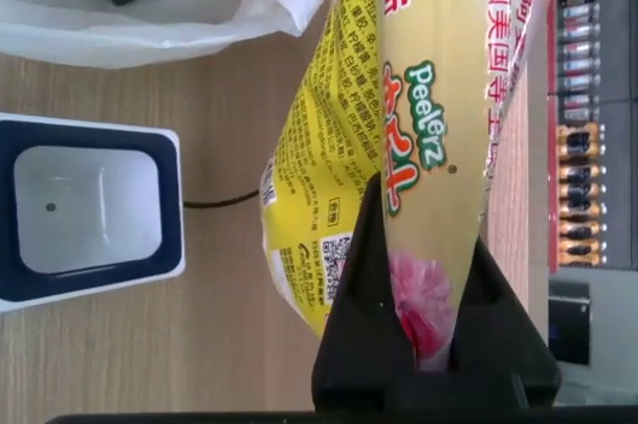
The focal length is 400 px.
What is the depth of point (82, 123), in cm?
20.6
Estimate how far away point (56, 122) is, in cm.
19.7
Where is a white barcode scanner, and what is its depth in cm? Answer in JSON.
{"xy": [65, 154], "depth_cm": 20.1}
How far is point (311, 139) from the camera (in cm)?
11.7
